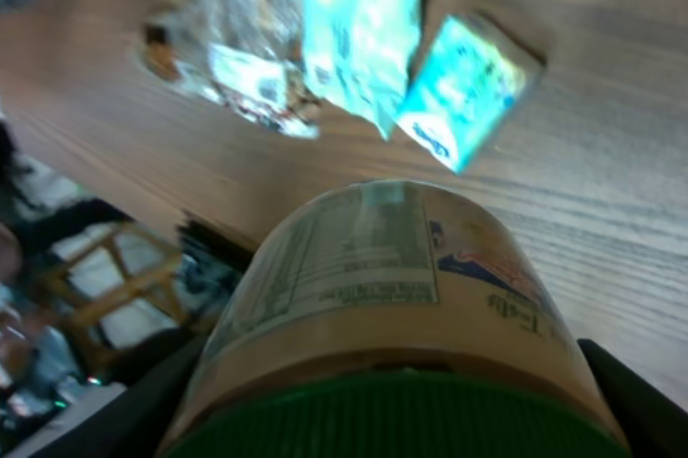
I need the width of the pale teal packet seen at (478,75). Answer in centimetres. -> 5.0 centimetres
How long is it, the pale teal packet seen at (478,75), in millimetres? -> 74 millimetres
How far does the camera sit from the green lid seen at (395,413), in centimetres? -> 5.4 centimetres
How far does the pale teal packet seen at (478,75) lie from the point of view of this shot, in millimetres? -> 244 millimetres
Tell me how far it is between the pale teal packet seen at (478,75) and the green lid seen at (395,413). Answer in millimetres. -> 209 millimetres
